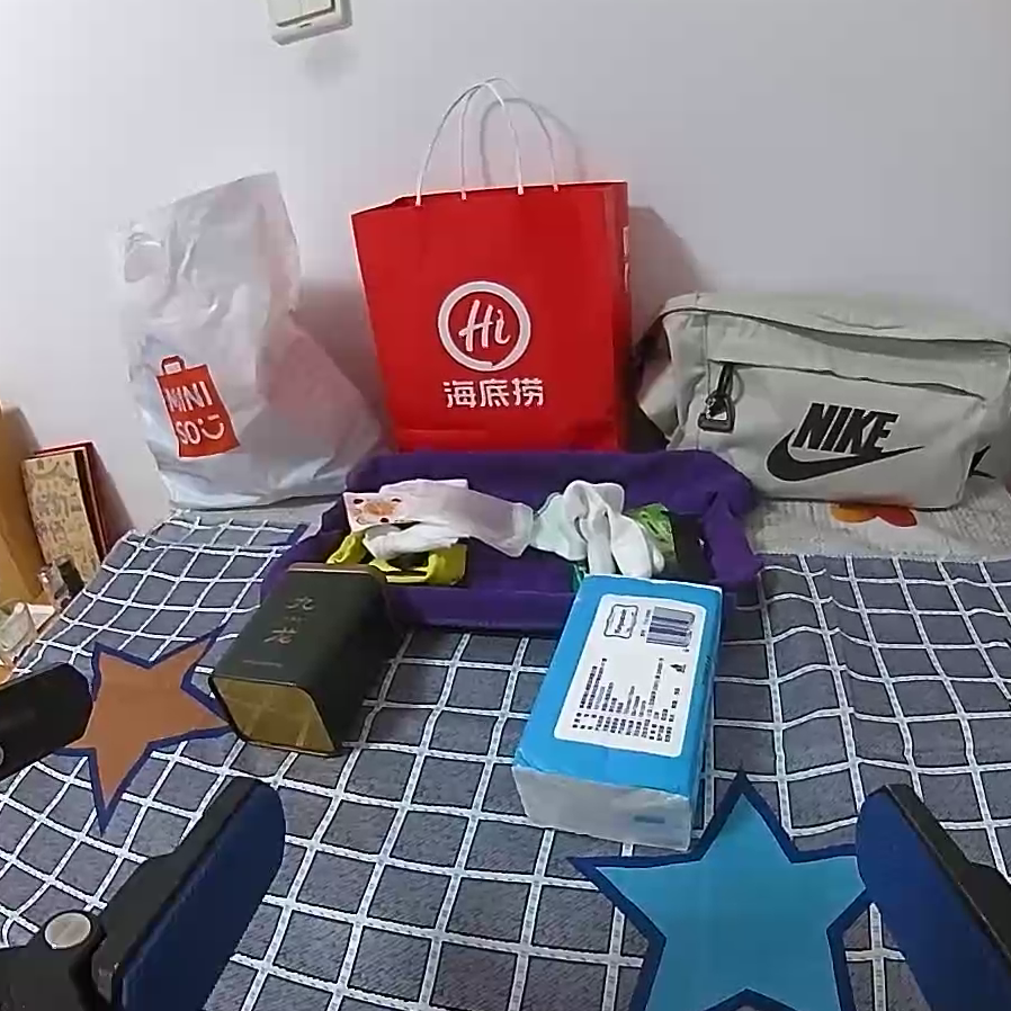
Looking at a transparency of this image from its reverse side, is the blue star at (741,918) to the right or left?
Left.
If the beige Nike bag at (867,400) and the blue tissue pack were each laid flat in a case, which would need the shorter case, the beige Nike bag at (867,400) or the blue tissue pack?
The blue tissue pack.
A crop window starts centred on the image; to bring it closer to the blue star, should it slide left or right?
Right.
Which one is the better candidate to cover up the other by being placed over it, the beige Nike bag at (867,400) or the blue tissue pack?
The beige Nike bag.
If the camera pans steadily, which direction, left or right, makes the beige Nike bag at (867,400) drop out of view soonest?
Left.
After applying np.flipud to the image, which would appear lower, the blue tissue pack or the blue star?
The blue tissue pack.
